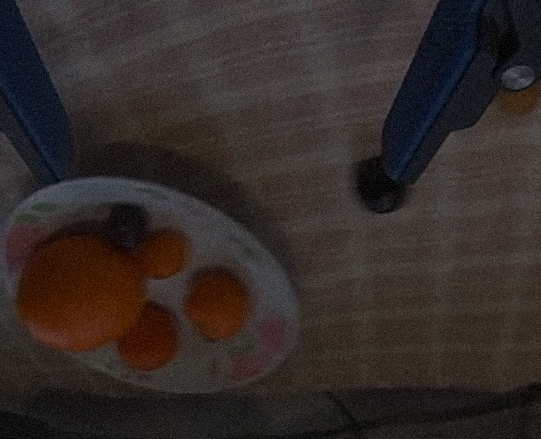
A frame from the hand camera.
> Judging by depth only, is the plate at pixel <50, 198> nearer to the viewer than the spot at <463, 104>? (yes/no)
no
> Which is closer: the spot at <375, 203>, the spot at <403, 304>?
the spot at <375, 203>
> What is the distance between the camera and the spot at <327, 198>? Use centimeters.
24.7 centimetres
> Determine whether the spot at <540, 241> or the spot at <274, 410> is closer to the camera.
the spot at <540, 241>
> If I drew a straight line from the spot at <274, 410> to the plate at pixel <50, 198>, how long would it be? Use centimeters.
26.4 centimetres
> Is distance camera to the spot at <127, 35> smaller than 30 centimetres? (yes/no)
yes
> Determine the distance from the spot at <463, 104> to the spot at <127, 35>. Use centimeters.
15.8 centimetres
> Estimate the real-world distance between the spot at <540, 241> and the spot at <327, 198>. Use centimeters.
12.3 centimetres
